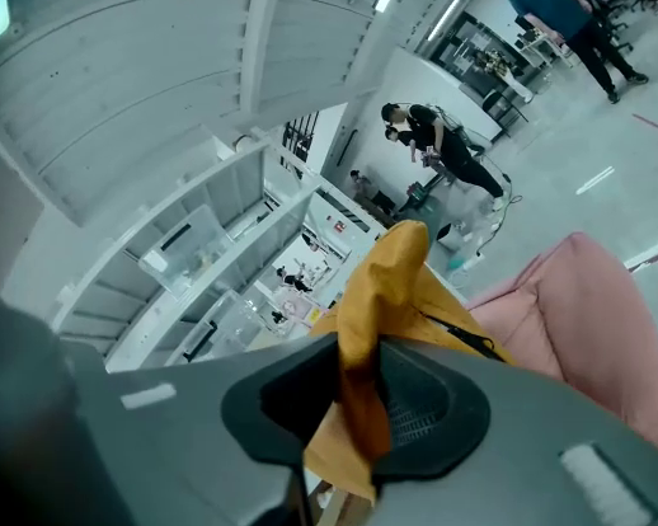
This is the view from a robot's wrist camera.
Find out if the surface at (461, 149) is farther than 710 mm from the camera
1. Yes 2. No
1
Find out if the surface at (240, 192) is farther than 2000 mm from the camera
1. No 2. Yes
1
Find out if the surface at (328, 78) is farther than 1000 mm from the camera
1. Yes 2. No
1
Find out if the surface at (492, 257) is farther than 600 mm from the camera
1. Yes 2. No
1
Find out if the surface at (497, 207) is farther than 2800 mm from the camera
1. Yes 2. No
2
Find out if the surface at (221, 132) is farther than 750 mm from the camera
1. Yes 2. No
1
